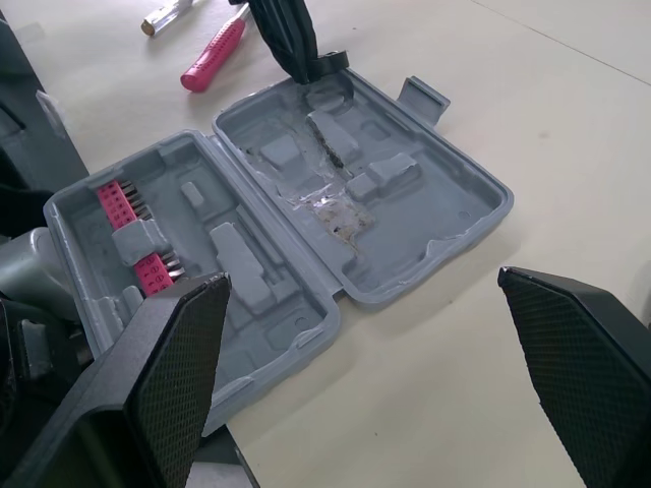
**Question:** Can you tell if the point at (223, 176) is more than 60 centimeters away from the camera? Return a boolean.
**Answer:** false

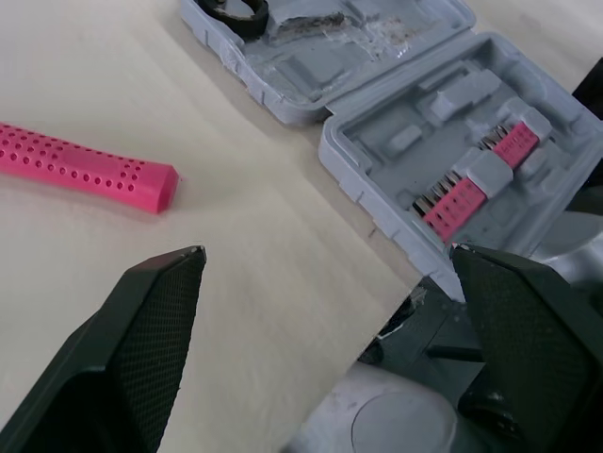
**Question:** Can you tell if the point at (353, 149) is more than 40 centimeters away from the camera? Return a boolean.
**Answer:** false

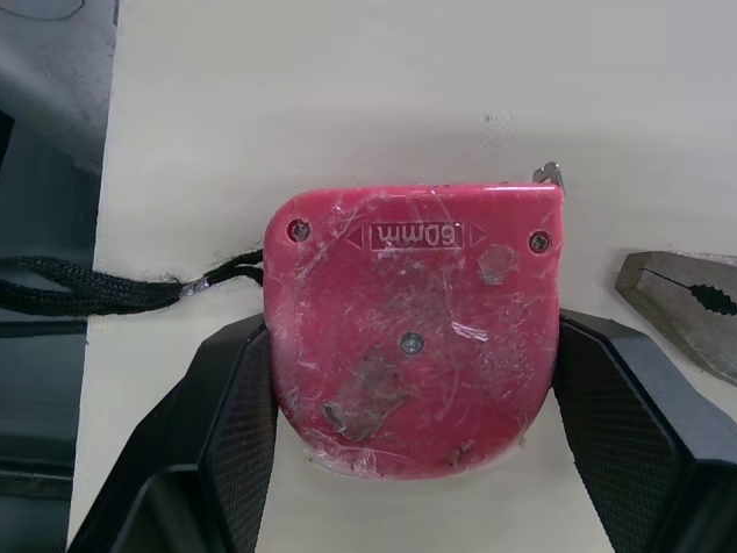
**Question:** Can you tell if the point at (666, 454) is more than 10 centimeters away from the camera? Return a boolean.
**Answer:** false

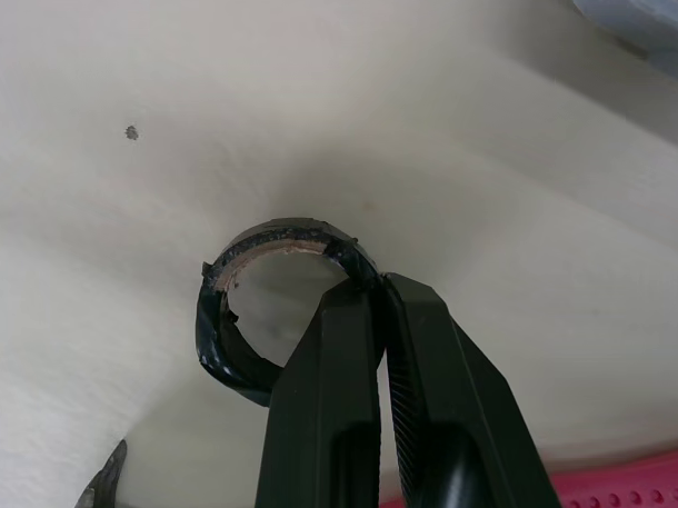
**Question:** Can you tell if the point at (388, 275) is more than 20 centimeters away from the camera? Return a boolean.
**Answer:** false

